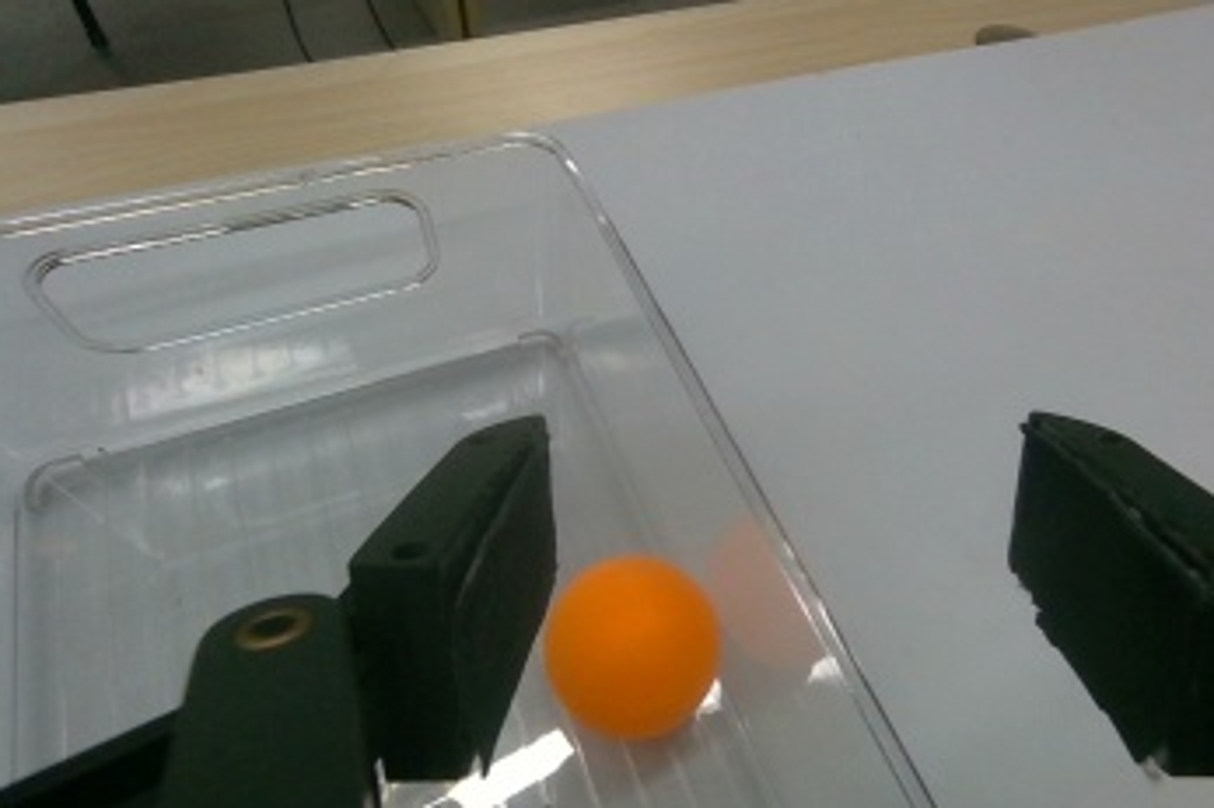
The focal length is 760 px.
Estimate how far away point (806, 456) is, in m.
0.240
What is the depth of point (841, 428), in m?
0.247
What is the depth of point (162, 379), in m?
0.205
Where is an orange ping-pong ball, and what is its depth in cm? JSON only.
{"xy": [638, 645], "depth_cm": 16.3}
